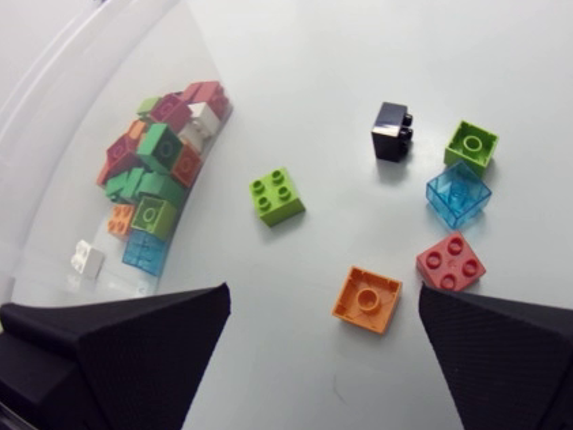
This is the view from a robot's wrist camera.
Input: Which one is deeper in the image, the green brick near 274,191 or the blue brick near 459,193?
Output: green brick
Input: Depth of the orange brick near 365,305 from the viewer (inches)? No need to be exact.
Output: 7
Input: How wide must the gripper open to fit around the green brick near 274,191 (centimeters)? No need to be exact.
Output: 3
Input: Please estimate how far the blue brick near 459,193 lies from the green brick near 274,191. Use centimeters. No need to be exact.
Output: 13
